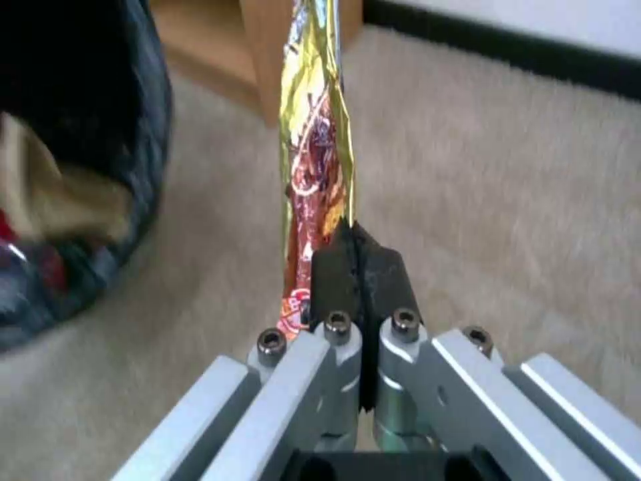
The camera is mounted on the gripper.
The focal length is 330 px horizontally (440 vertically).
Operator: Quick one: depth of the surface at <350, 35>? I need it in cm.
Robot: It's roughly 69.3 cm from the lens.
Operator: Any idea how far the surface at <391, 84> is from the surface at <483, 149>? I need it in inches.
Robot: I'd say 7.8 in.
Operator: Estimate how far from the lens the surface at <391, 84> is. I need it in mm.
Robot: 608 mm.
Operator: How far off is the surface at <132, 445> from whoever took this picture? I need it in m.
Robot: That's 0.346 m.
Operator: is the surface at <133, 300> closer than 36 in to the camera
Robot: Yes.
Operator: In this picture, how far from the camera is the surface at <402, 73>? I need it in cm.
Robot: Its depth is about 62.1 cm.
